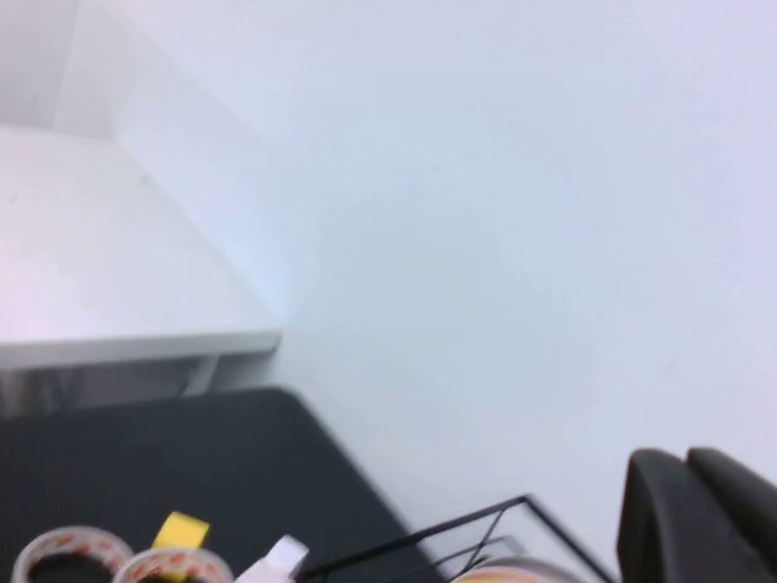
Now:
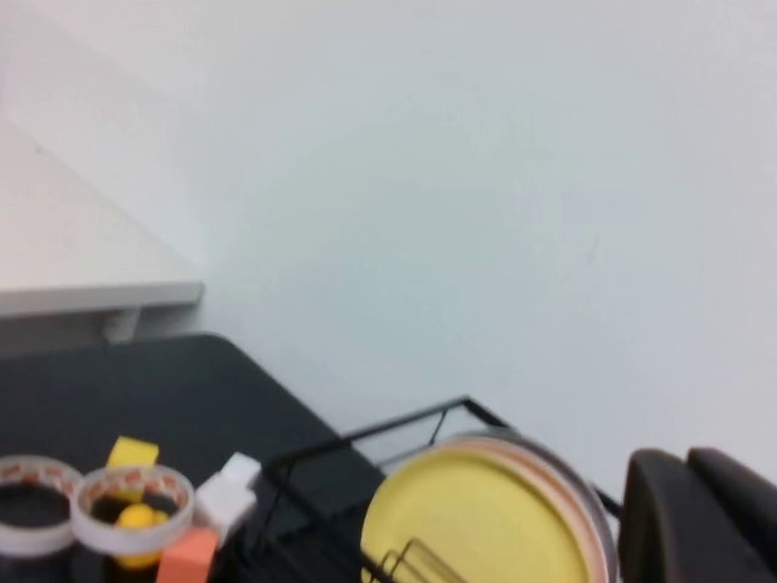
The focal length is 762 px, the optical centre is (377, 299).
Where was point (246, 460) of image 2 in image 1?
[293, 545]
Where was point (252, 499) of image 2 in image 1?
out of view
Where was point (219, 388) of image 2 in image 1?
[279, 456]
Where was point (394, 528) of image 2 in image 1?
out of view
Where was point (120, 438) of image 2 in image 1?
[172, 514]
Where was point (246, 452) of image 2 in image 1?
[296, 535]
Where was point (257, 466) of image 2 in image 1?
[304, 553]
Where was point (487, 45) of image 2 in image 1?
[577, 134]
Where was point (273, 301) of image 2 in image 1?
[345, 362]
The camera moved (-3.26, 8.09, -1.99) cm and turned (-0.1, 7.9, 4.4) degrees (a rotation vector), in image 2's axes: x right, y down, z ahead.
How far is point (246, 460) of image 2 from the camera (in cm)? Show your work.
In image 1: (293, 545)
Lens distortion: small
Corrected for the turn = (293, 545) rotated by (0.1, -7.9, -4.4) degrees = (204, 559)
Parallax in y = 559 - 460 = 99 px
Pixels from centre = 559 - 299 = 260 px
Depth = (focal length * move down - pixels from centre * move ahead) / parallax = (762 * 8.09 - 260 * (-1.99)) / 99 = (6164.58 - (-517.4)) / 99 = 6681.98 / 99 = 67.5 cm
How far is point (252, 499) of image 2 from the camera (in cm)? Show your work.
In image 1: out of view, so can't triangulate
Depth: about 63.4 cm
